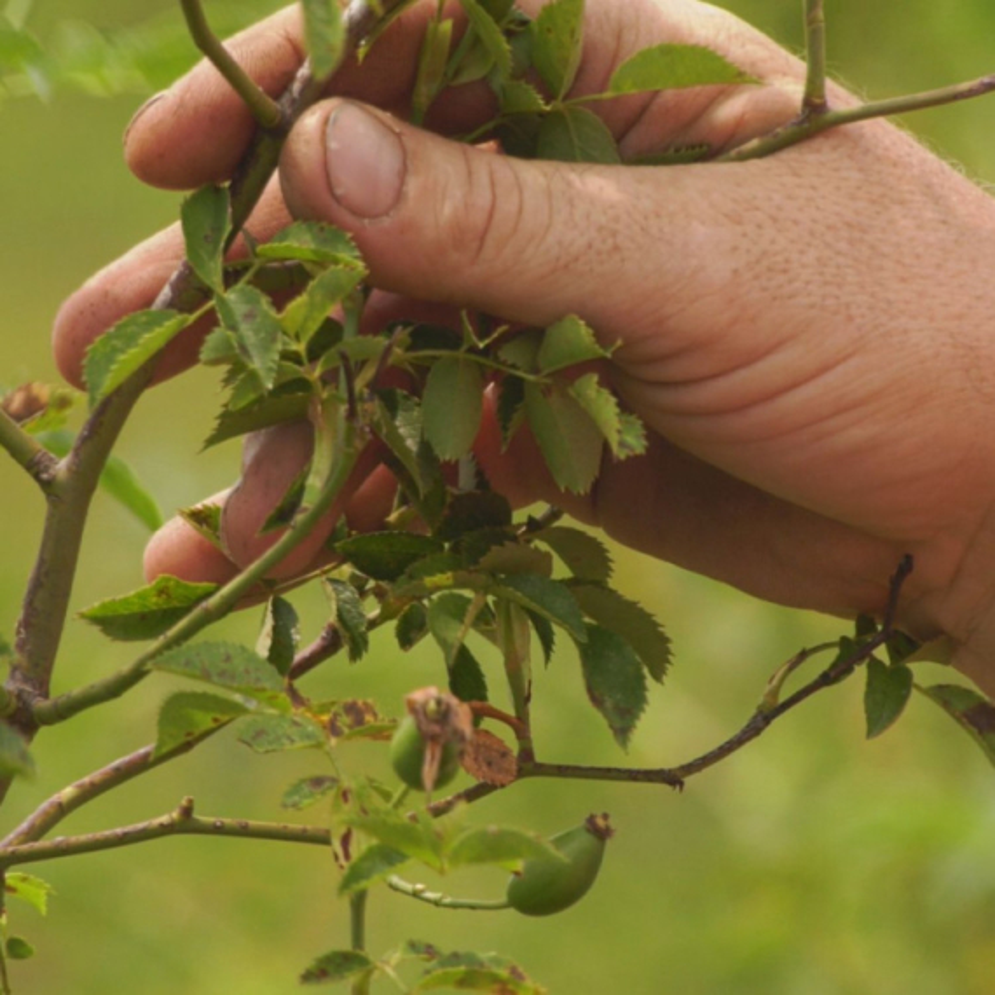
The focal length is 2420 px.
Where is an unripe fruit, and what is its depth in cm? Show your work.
Pixel: (561, 875)
Edges: (515, 910), (610, 826)
Size in the image = sqrt((610 - 515)^2 + (910 - 826)^2) = 127 px
Actual size: about 1.9 cm
Distance from the camera = focal length * actual size / size in the image = 2420 * 1.9 / 127 = 36.2 cm
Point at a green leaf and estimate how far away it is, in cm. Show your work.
Pixel: (674, 70)
Edges: (611, 77), (753, 77)
Size in the image = 753 - 611 = 142 px
Actual size: about 2.3 cm
Distance from the camera = focal length * actual size / size in the image = 2420 * 2.3 / 142 = 39.2 cm
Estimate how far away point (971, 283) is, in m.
0.46
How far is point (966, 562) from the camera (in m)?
0.50
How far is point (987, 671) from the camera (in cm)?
51.8
